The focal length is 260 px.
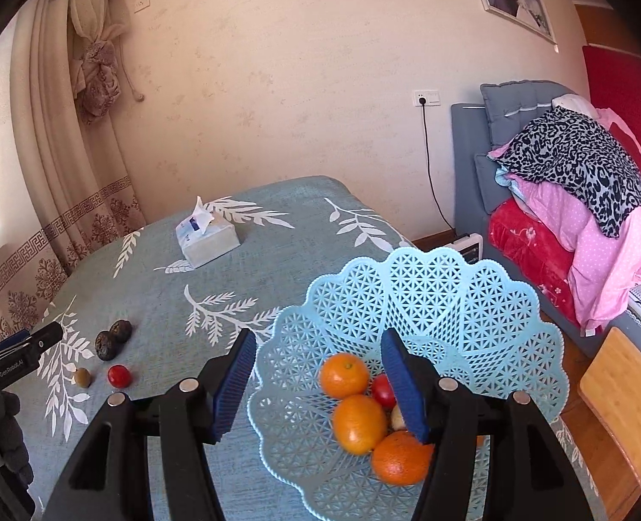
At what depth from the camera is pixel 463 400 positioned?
6.2 centimetres

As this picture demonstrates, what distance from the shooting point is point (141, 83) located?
785 mm

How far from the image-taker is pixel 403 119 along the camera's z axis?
1.178 meters

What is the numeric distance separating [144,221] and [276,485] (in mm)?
1280

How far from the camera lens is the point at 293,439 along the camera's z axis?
144 millimetres

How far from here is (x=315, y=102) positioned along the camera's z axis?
1055 millimetres

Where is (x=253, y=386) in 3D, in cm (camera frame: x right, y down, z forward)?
(-6.0, 11.3, 21.3)

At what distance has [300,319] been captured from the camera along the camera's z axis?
0.704 feet

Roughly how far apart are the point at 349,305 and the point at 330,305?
1.8 centimetres

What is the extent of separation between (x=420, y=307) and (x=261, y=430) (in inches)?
6.57

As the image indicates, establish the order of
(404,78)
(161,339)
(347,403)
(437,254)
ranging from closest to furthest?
(347,403) < (437,254) < (161,339) < (404,78)

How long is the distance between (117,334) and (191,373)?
0.491ft

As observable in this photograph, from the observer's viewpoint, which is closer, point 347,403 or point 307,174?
point 347,403

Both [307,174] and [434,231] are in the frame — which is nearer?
[307,174]

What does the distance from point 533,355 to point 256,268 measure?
1.123 ft

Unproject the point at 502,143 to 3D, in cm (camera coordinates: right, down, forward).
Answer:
(101.4, -65.7, 110.0)

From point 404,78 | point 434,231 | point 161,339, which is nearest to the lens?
point 161,339

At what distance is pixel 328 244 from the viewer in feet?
1.243

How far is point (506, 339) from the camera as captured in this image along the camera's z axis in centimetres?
16.0

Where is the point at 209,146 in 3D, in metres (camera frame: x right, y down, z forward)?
(-0.502, -0.521, 1.037)

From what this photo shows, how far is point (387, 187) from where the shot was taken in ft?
4.415

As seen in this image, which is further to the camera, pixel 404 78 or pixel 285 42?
pixel 404 78

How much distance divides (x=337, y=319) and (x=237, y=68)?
3.886ft
